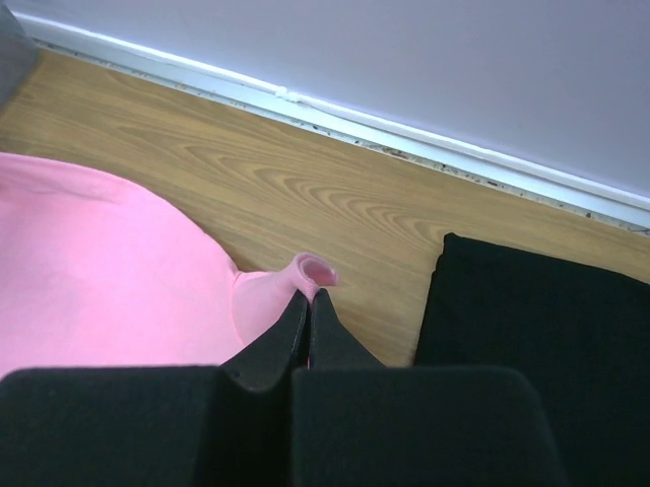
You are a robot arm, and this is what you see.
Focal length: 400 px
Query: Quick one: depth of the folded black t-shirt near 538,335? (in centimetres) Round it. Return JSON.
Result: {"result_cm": 29}
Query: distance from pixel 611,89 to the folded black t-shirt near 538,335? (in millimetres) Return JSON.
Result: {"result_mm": 182}
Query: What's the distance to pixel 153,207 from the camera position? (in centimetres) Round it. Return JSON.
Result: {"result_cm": 41}
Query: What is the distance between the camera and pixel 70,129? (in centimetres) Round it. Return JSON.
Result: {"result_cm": 48}
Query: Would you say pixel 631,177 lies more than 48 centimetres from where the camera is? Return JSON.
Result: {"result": false}
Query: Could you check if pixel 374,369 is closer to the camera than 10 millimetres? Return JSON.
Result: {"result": false}
